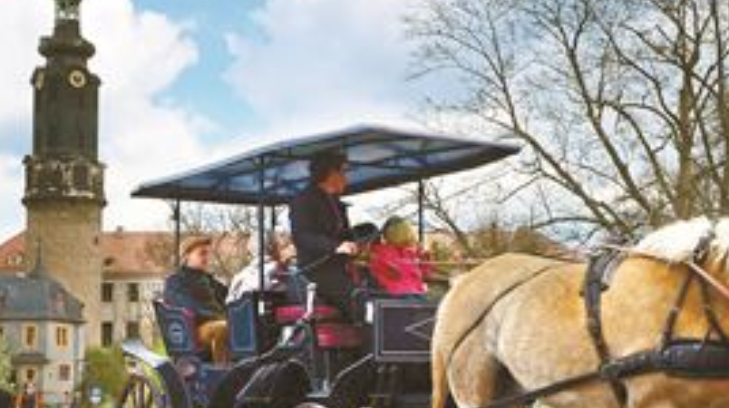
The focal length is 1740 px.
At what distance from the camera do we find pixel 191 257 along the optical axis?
1435 centimetres

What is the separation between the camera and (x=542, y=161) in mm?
36661

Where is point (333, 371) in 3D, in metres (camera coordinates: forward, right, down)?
(11.85, -0.21, 1.13)

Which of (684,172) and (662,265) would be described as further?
(684,172)

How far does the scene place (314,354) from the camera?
11869mm

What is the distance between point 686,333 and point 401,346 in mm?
2948

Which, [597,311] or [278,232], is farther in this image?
[278,232]

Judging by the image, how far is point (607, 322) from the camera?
9.43 metres

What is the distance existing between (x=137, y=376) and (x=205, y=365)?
149 centimetres

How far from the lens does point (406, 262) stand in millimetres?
11988

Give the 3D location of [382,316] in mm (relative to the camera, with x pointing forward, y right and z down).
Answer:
(11506, 118, 744)

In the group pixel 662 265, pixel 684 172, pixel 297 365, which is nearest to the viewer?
pixel 662 265

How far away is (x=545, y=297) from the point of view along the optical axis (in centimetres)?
1000

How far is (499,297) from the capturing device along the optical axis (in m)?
10.3

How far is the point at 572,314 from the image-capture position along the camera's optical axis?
32.0 ft

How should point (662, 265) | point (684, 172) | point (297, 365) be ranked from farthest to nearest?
point (684, 172) > point (297, 365) > point (662, 265)

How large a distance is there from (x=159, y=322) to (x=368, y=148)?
2.47m

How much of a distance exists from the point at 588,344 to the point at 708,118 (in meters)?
27.0

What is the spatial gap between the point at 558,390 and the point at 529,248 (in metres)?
23.5

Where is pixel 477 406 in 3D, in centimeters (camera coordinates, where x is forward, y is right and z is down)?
(1039, 67, 121)

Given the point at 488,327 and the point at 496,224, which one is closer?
the point at 488,327

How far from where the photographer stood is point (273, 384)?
41.0 feet

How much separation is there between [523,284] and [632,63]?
26473 mm
